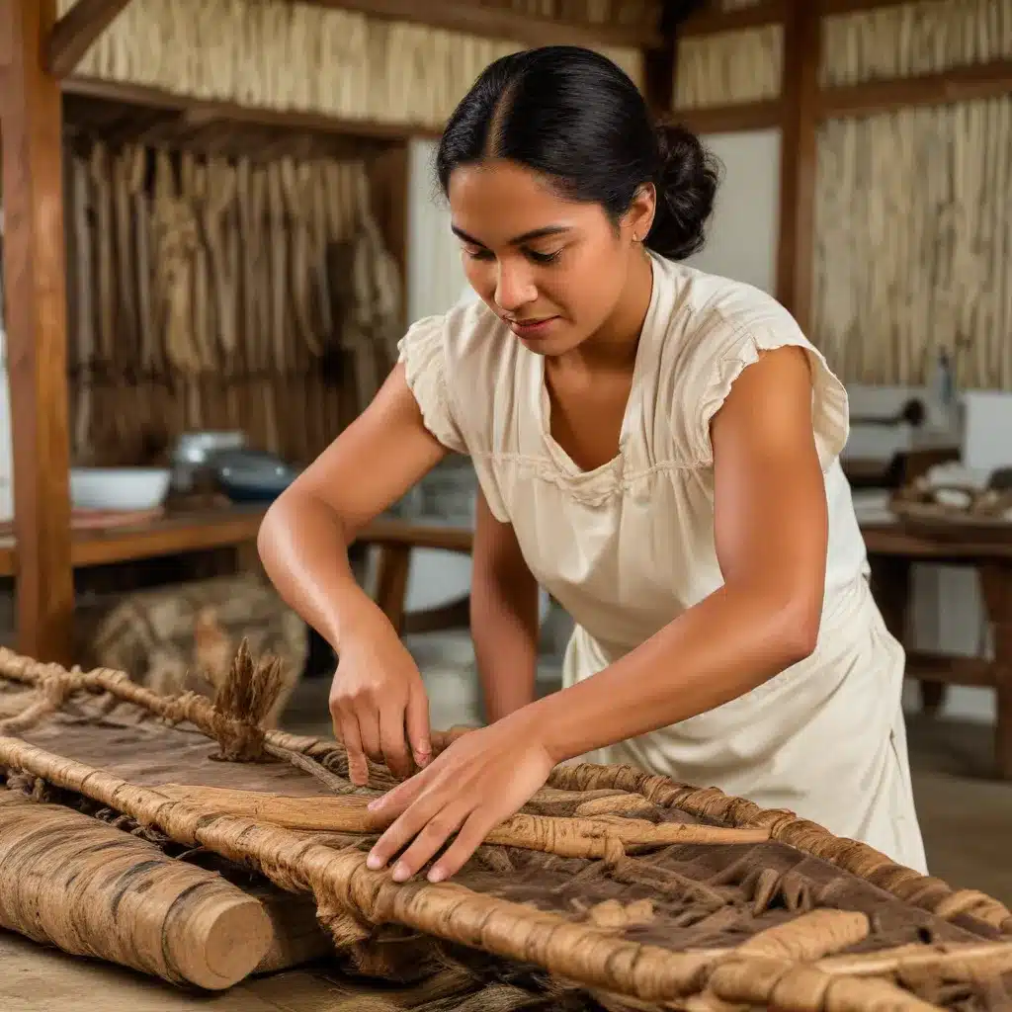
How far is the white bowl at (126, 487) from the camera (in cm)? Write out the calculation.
Endpoints: (70, 489), (168, 489)
True span: about 28.2 cm
Apparent span = 168 - 70 = 98 px
Focal length: about 1490 px
Distance = focal length * true span / apparent span = 1490 * 28.2 / 98 = 428.8 cm
